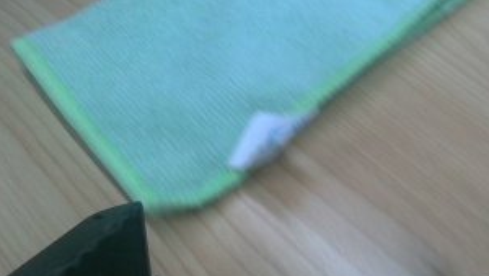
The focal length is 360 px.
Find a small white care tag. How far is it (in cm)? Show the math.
Position in the image: (271, 129)
Edge pixels: (251, 118), (282, 147)
Size in pixels = √((282 - 251)² + (147 - 118)²) = 42 px
Actual size ≈ 1.6 cm
Distance = focal length × actual size / size in pixels = 360 × 1.6 / 42 = 13.7 cm
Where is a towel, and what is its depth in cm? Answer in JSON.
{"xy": [185, 80], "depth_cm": 14.7}
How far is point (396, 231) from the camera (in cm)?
12.0
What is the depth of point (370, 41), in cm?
15.3
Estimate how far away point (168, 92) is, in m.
0.144
